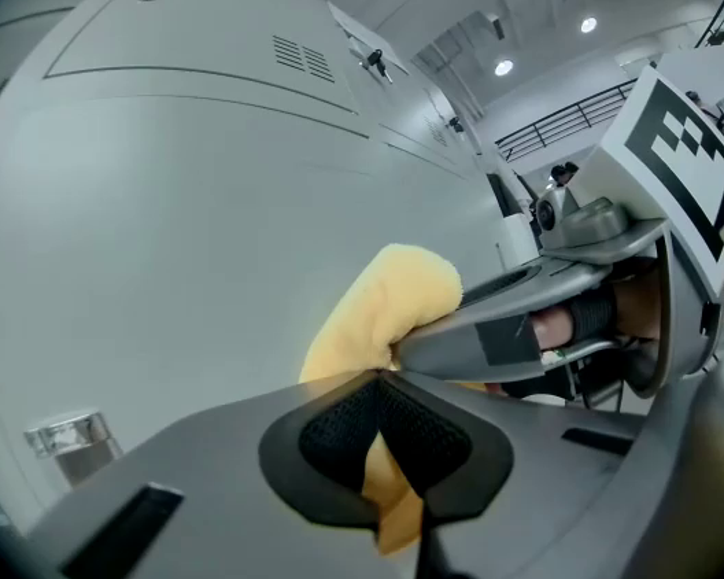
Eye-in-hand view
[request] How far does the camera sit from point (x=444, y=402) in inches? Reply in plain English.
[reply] Point (x=444, y=402) has a depth from the camera of 2.7in.
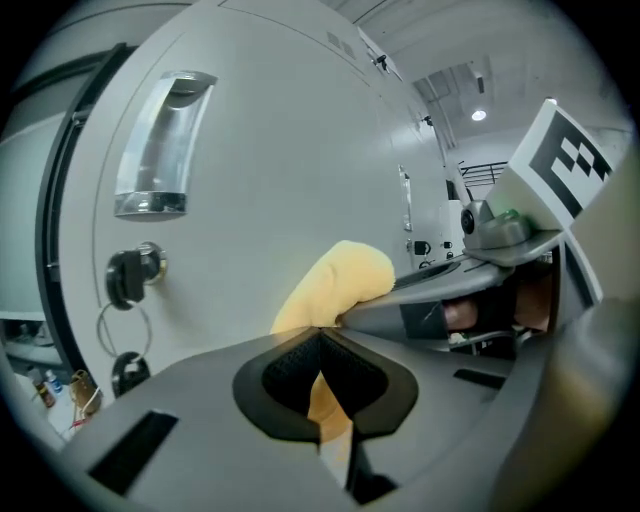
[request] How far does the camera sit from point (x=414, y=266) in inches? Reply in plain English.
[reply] Point (x=414, y=266) has a depth from the camera of 10.0in.
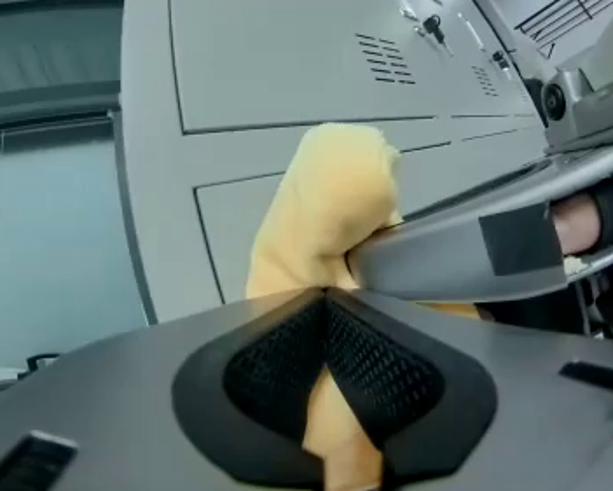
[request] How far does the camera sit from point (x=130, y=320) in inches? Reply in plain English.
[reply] Point (x=130, y=320) has a depth from the camera of 29.2in.
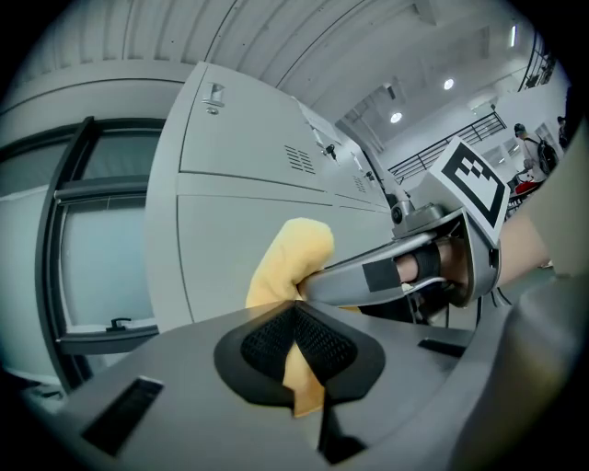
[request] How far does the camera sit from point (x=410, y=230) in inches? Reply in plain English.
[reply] Point (x=410, y=230) has a depth from the camera of 4.3in.
